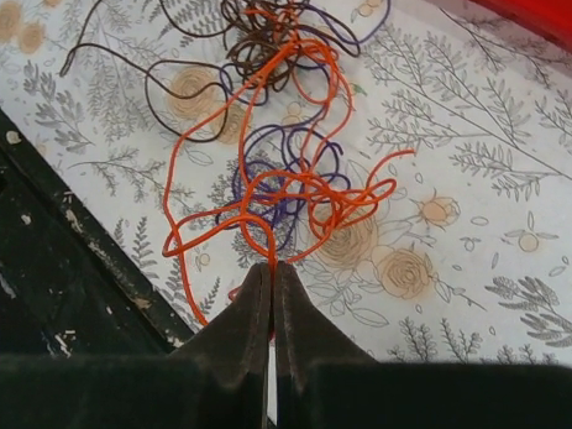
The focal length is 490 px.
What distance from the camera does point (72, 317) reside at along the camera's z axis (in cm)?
34.6

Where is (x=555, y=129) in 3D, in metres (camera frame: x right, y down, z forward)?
(0.140, -0.044, 0.252)

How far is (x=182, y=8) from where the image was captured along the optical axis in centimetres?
35.0

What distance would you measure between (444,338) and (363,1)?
8.06 inches

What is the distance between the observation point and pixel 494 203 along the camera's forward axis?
0.257m

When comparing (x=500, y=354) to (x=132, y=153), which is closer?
(x=500, y=354)

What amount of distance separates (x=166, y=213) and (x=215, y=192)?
0.128 feet

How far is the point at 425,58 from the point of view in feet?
0.923

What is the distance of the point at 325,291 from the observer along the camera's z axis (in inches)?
11.07

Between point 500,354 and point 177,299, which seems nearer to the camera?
point 500,354

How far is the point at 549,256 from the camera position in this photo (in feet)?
0.801

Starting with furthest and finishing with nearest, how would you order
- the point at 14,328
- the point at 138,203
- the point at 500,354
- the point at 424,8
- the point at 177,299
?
1. the point at 14,328
2. the point at 138,203
3. the point at 177,299
4. the point at 424,8
5. the point at 500,354

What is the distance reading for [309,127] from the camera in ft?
0.984

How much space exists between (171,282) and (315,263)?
0.099 m

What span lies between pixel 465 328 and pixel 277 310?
180 millimetres

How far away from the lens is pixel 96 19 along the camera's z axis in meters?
0.378

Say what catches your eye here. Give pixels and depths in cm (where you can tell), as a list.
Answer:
- purple coil (276, 162): 30.4 cm
- orange cable (297, 188)

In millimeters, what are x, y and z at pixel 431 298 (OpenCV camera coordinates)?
(78, 45, 260)
